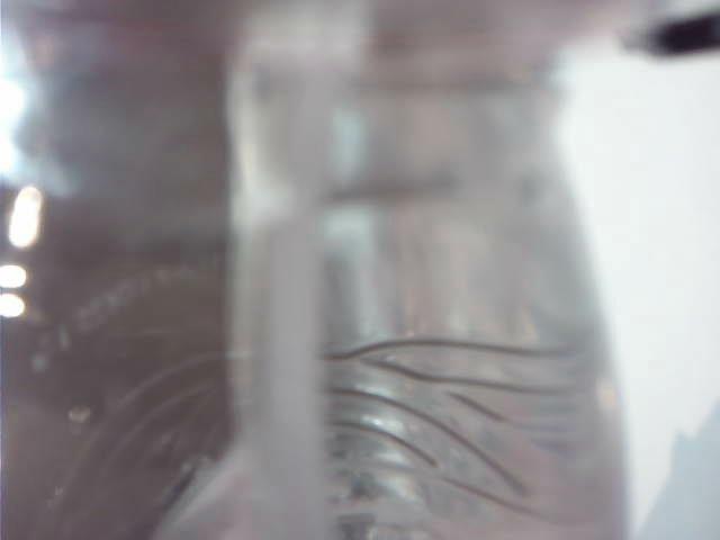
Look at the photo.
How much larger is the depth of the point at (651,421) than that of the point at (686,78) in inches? 1.1 in
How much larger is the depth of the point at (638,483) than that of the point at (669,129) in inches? 1.1 in
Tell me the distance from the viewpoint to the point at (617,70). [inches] 7.0 in
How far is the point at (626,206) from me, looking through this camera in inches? 7.1 in
